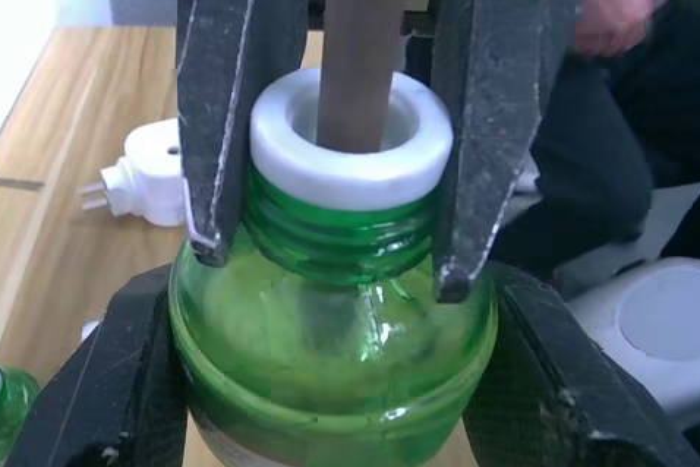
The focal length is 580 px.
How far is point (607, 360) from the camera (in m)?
0.06
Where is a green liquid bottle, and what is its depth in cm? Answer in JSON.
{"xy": [334, 378], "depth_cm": 6.3}
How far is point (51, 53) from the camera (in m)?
0.51
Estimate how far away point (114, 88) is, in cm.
46.5
